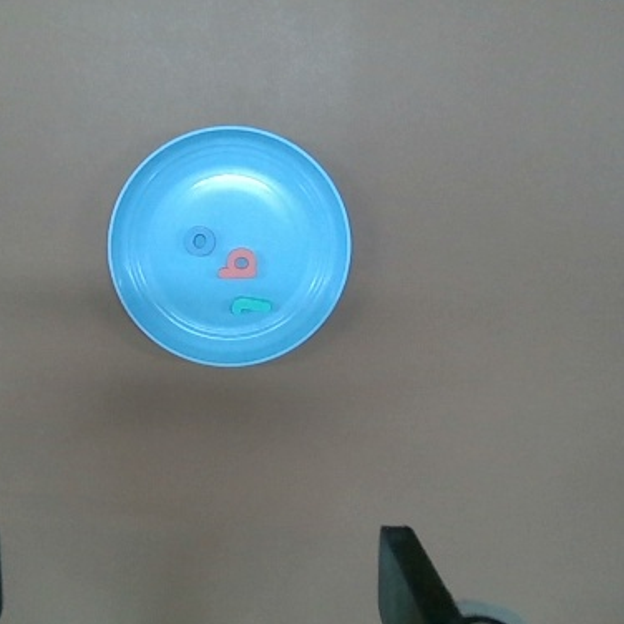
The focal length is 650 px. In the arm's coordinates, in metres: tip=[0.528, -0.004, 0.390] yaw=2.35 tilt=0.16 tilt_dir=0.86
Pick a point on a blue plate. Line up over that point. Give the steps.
Blue plate: pixel (229, 248)
Where the gripper would land: (213, 258)
Error right in the picture ≈ 0.013 m
Error up in the picture ≈ 0.009 m
Picture right, in the arm's axes = (cos(yaw), sin(yaw)) = (cos(2.35), sin(2.35)) = (-0.703, 0.711)
Picture up, in the arm's axes = (-sin(yaw), cos(yaw)) = (-0.711, -0.703)
Move = error right × picture right + error up × picture up = 0.013 × (-0.703, 0.711) + 0.009 × (-0.711, -0.703) = (-0.016, 0.003) m
Target = tip + move = (0.528, -0.004) + (-0.016, 0.003) = (0.512, -0.001) m
Distance to move = √((-0.016)² + 0.003²) = 0.016 m
Already lined up (within 0.02 m)? 0.016 < 0.02, so yes
